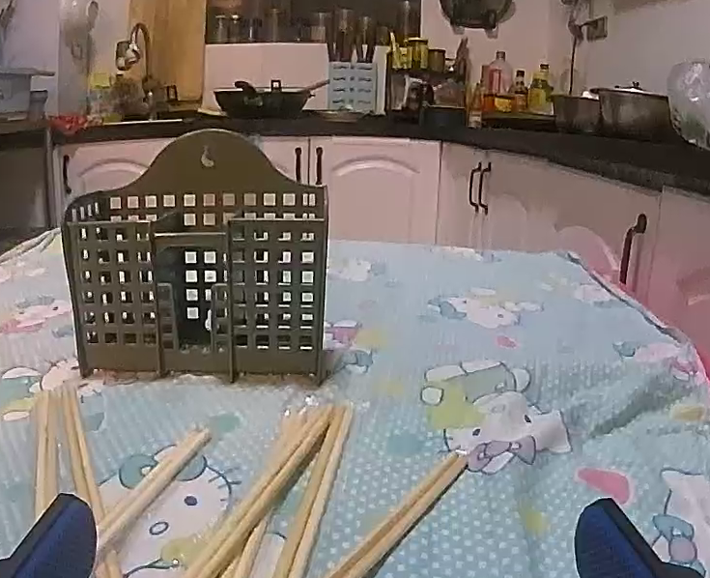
**Question:** Tell me which of the spot at (550, 545) and the spot at (474, 322) sits nearer to the lens.
**Answer:** The spot at (550, 545).

**Question:** What depth does the camera see the spot at (509, 76) at? A rough figure will do.
**Answer:** Roughly 78 inches.

**Question:** Which of these two is further from the camera: the spot at (236, 565), the spot at (267, 111)?
**Answer:** The spot at (267, 111).

**Question:** How far is the spot at (3, 119) from the spot at (236, 565)? A rough figure will do.
**Answer:** Roughly 68 inches.

**Question:** how far between the spot at (474, 322) and the spot at (550, 545)
A rough figure will do.
**Answer:** Roughly 12 inches.

**Question:** Camera-wise, the spot at (513, 352) or the spot at (3, 119), which is closer?
**Answer:** The spot at (513, 352).

